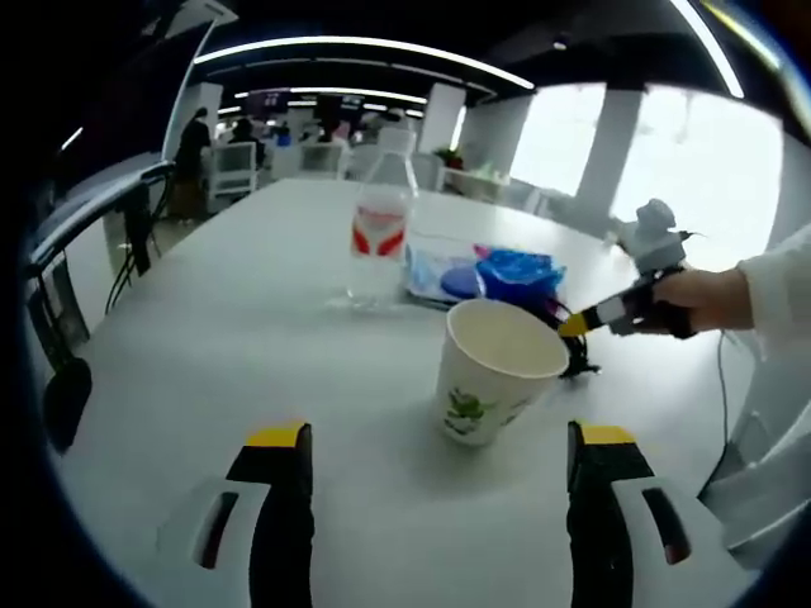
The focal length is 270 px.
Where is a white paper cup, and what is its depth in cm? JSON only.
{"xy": [502, 355], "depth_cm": 18.4}
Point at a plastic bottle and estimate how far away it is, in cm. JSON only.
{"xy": [387, 195], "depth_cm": 20.9}
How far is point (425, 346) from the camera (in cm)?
24.8
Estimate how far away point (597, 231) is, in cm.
251.5
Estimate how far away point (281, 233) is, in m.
0.397
